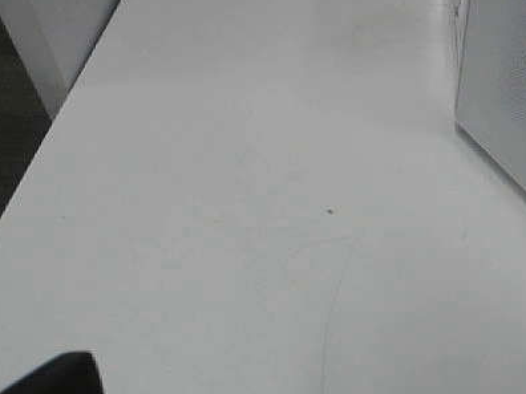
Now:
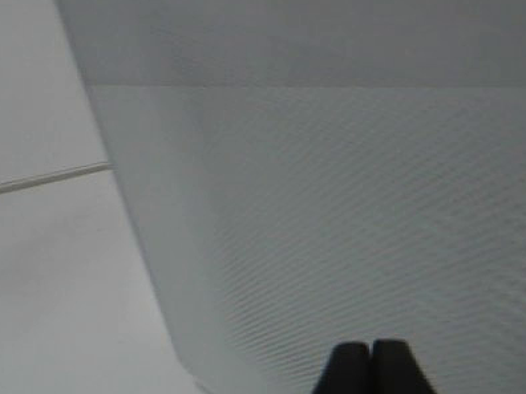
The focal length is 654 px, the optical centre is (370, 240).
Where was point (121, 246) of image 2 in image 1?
[422, 42]
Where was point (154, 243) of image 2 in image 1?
[483, 29]
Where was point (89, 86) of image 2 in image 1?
out of view
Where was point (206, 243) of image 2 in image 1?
[522, 32]
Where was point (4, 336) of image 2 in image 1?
[347, 76]
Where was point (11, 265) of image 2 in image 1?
[350, 36]
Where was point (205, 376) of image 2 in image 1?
[473, 126]
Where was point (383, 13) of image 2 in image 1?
out of view
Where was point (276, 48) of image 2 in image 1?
out of view
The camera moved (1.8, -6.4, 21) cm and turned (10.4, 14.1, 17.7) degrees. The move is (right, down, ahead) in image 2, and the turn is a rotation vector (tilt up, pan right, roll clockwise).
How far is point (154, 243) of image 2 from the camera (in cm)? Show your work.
Match in image 1: (483, 29)
Lens distortion: small
With the camera's turn undone = (483, 29) rotated by (-10.4, -14.1, -17.7) degrees = (273, 154)
Parallax in x = 273 - 154 = 119 px
Pixels from centre = 273 - 370 = -97 px
Depth = (focal length * move right - pixels from centre * move ahead) / parallax = (654 * 1.8 - (-97) * 21) / 119 = (1177.2 - (-2037)) / 119 = 3214.2 / 119 = 27.0 cm
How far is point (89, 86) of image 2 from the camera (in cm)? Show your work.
Match in image 1: out of view, so can't triangulate
Estimated depth ~ 24.1 cm
